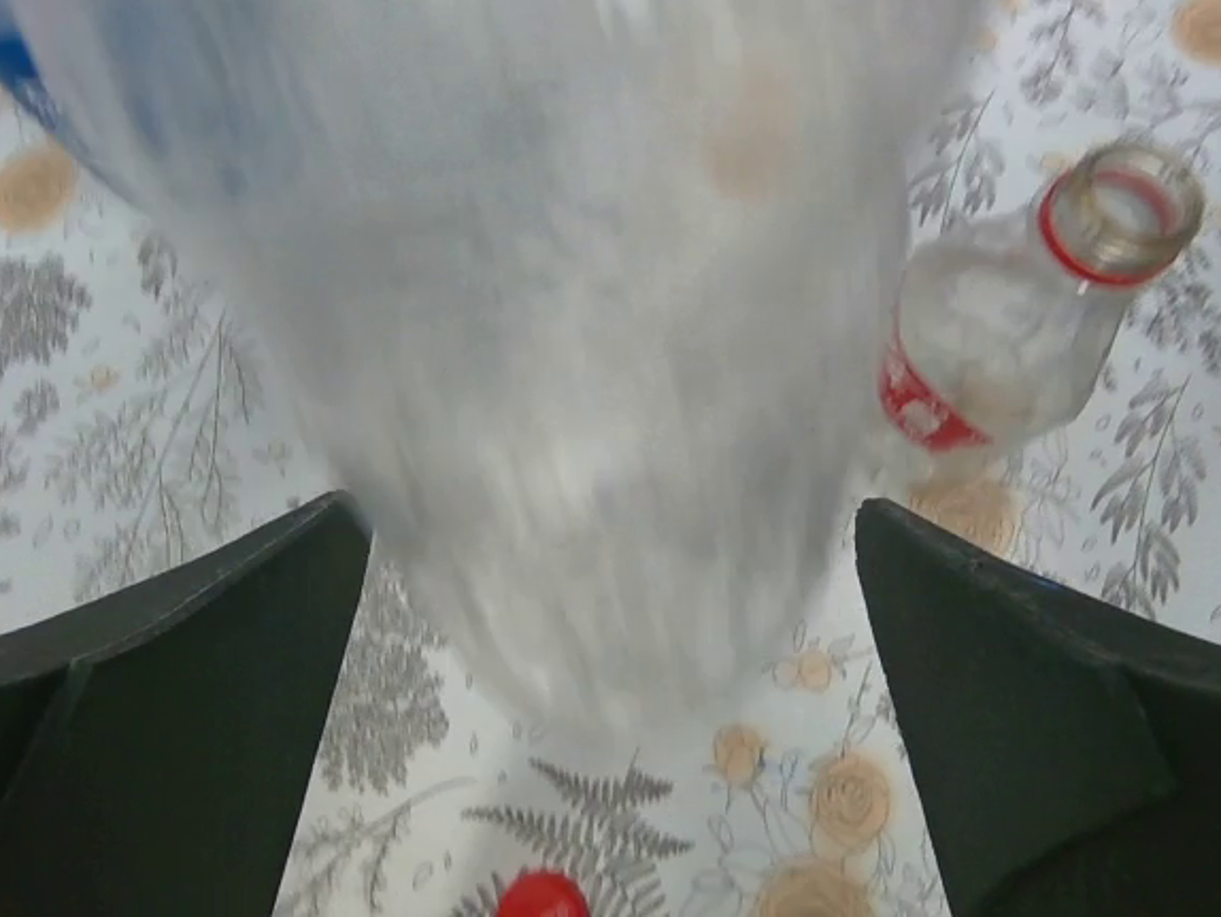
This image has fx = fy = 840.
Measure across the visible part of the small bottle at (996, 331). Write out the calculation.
True size: about 9.9 cm
Endpoints: (879, 399), (1200, 216)
Size in pixels = sqrt((1200 - 879)^2 + (399 - 216)^2) = 369 px
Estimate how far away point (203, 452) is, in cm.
32.3
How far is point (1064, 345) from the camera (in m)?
0.196
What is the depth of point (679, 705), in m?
0.290
